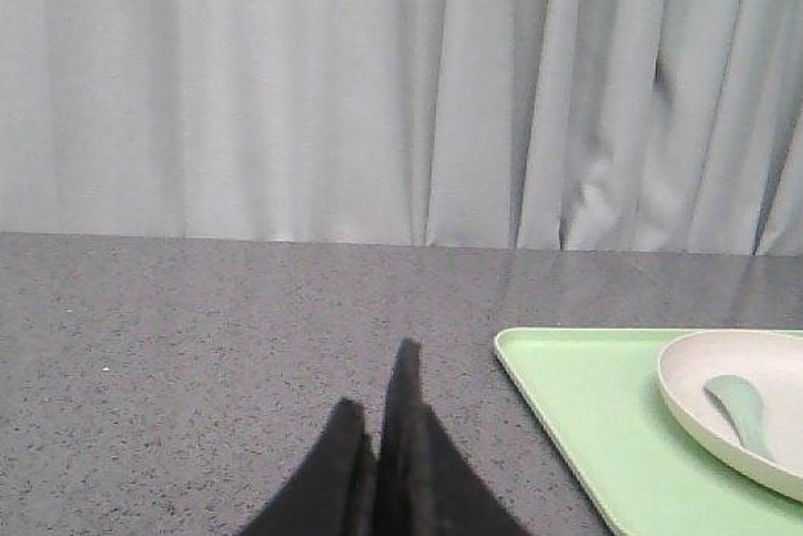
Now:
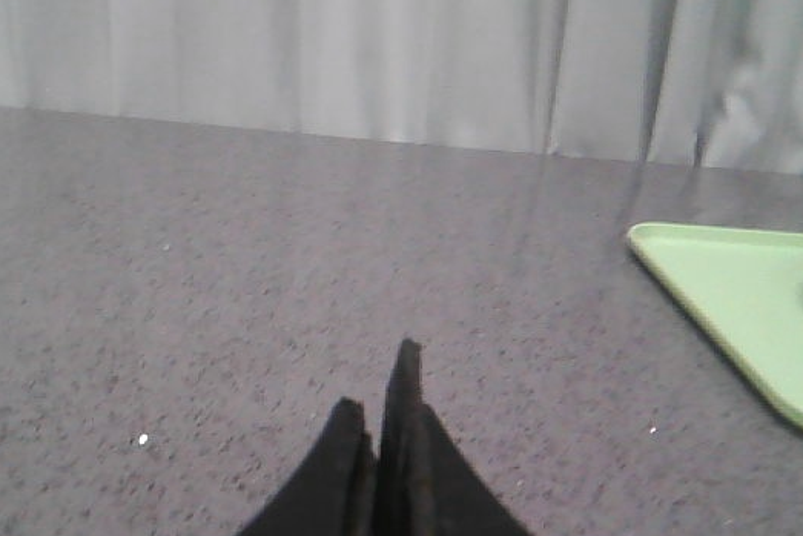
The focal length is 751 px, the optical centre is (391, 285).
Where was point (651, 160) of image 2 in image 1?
[521, 246]
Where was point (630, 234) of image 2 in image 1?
[496, 340]
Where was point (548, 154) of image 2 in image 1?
[427, 245]
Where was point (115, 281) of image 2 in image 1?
out of view
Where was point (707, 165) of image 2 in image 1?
[570, 248]
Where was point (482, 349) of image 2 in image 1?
hidden
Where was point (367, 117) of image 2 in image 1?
[253, 219]
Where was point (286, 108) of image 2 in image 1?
[170, 212]
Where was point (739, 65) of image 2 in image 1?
[593, 159]
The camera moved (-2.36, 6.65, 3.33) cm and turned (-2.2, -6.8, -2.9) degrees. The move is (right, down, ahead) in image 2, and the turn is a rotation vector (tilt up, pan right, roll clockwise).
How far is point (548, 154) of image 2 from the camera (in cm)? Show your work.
Same point in image 1: (427, 245)
Lens distortion: small
Without the rotation = (427, 245) rotated by (2.2, 6.8, 2.9) degrees = (520, 219)
Disparity in y = 219 − 154 = 65 px
Pixels from centre = 219 − 285 = -66 px
Depth = (focal length × move down − pixels from centre × move ahead) ÷ disparity = (751 × 6.65 − (-66) × 3.33) ÷ 65 = (4994.15 − (-219.78)) ÷ 65 = 5213.93 ÷ 65 = 80.2 cm
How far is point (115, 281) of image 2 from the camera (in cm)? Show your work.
Same point in image 1: out of view, so can't triangulate
Estimated depth ≈ 43.1 cm
